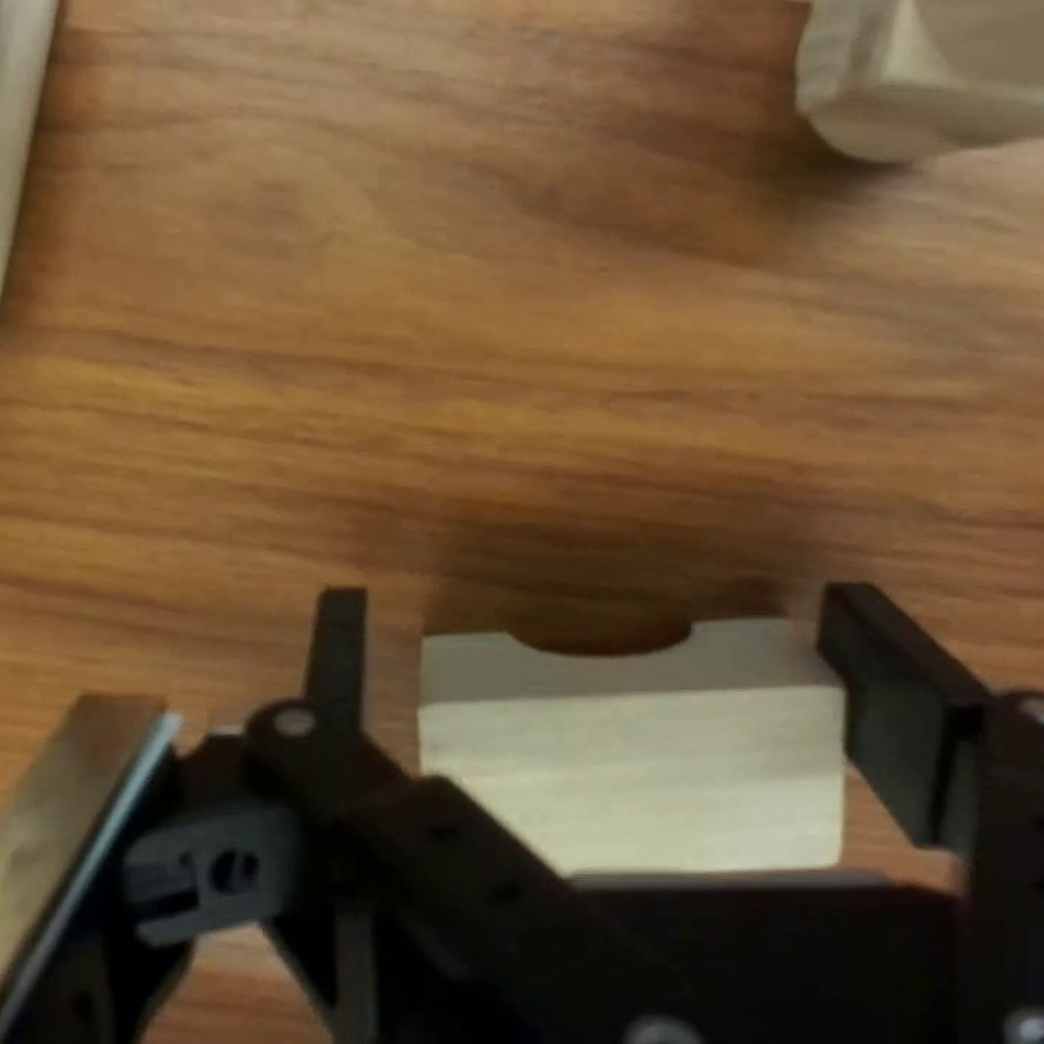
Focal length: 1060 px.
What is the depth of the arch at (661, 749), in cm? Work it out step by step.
Physical span ≈ 6.1 cm
Edge pixels: (421, 761), (843, 740)
Apparent span = sqrt((843 - 421)^2 + (761 - 740)^2) = 423 px
Depth = focal length * physical span / apparent span = 1060 * 6.1 / 423 = 15.3 cm
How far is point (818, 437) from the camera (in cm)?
17.5
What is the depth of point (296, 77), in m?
0.166
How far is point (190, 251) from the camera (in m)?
0.173
